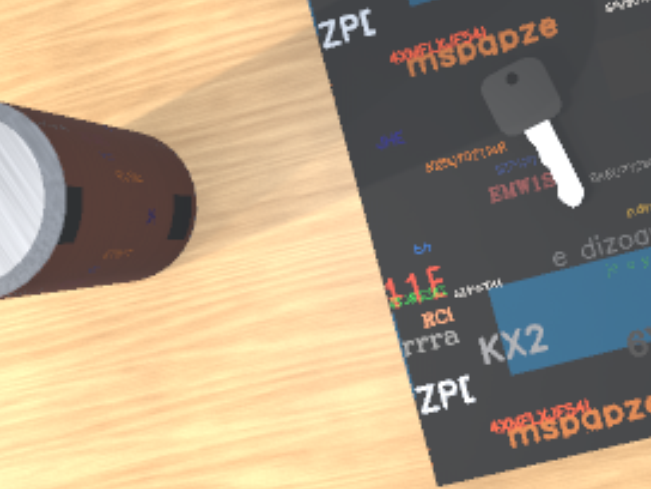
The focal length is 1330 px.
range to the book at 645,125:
42.4 centimeters
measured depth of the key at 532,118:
42.7 centimeters
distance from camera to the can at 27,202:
33.5 centimeters
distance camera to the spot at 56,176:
33.6 centimeters
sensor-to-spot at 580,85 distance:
42.7 centimeters
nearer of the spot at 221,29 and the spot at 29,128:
the spot at 29,128
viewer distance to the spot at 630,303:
42.5 centimeters
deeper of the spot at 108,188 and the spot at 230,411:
the spot at 230,411
